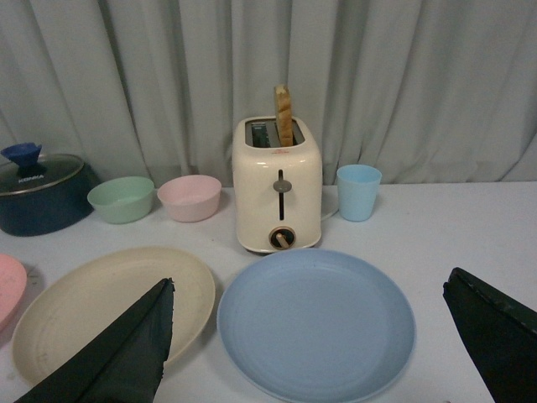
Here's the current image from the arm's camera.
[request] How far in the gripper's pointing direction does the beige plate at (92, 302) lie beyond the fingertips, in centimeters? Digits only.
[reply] 24
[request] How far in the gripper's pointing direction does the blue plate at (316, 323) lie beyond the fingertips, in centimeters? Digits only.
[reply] 20
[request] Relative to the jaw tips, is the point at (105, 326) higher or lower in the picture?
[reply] lower
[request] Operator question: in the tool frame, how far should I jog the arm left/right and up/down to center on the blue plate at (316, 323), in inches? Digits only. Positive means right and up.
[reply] [+2, -10]
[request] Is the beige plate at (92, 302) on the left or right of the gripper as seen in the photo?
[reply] left
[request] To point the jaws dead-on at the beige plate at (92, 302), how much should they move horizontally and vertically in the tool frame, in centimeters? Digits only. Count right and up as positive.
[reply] [-24, -26]
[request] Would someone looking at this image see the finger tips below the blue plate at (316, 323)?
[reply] no
